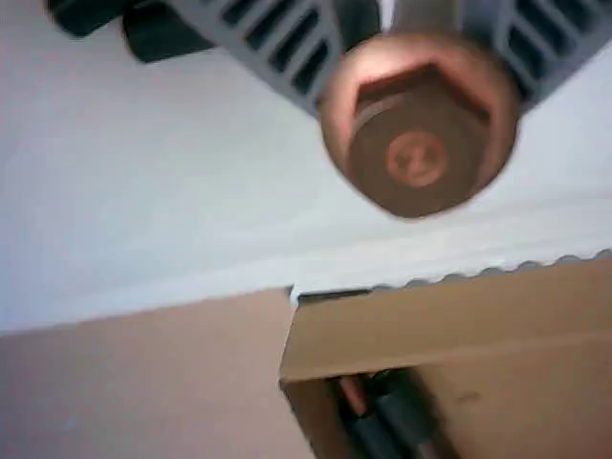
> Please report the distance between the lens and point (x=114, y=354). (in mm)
288 mm
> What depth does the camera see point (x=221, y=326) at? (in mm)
278 mm
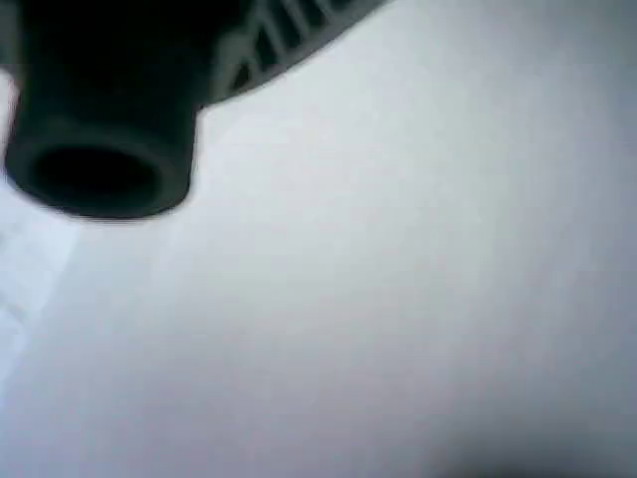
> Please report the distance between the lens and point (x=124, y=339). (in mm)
198 mm
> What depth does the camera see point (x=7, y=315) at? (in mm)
192 mm
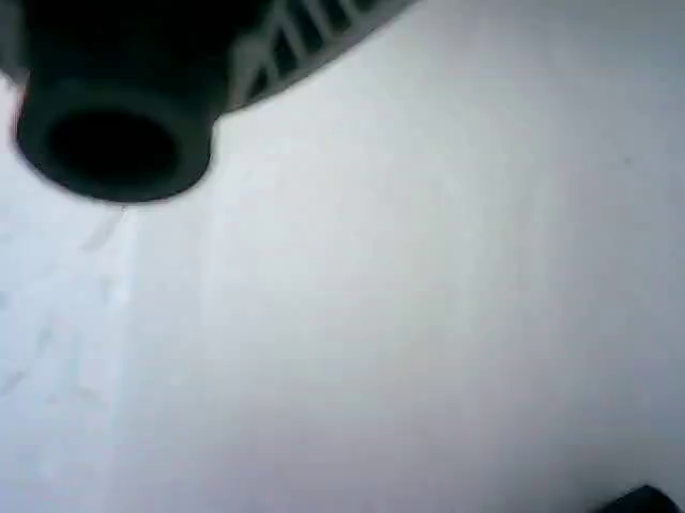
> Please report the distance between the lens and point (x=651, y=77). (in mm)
216 mm
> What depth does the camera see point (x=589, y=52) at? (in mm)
214 mm
